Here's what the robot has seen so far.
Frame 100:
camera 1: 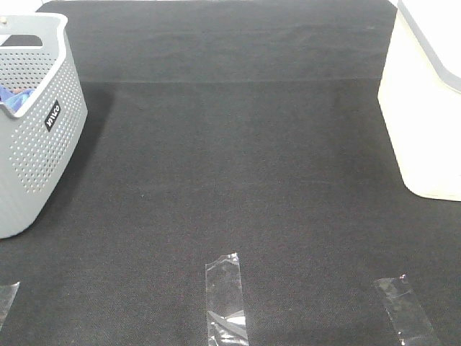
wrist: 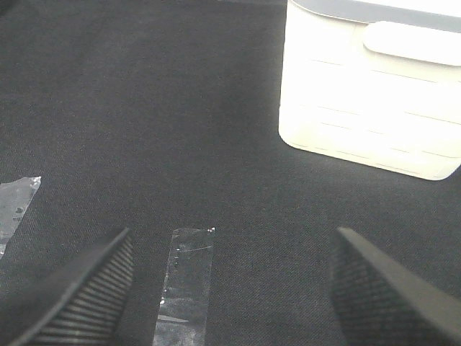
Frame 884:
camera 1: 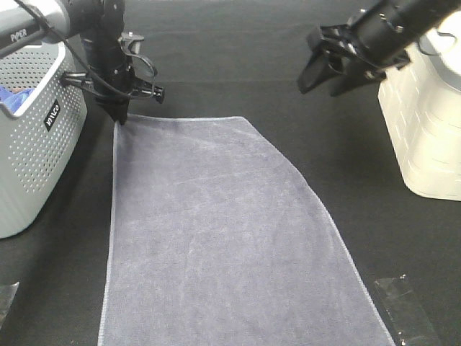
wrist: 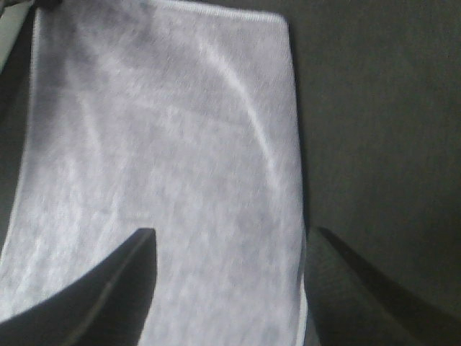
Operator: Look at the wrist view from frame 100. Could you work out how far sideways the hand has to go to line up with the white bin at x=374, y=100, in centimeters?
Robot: That's 14.5 centimetres right.
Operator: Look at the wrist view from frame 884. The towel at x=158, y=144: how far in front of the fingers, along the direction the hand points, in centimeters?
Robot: Roughly 21.9 centimetres ahead of the tips.
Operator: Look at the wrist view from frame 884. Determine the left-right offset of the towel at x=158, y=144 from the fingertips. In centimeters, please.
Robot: Probably 6.2 centimetres left.
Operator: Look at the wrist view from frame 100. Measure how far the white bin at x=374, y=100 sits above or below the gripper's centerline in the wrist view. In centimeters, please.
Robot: Approximately 0.1 centimetres up.
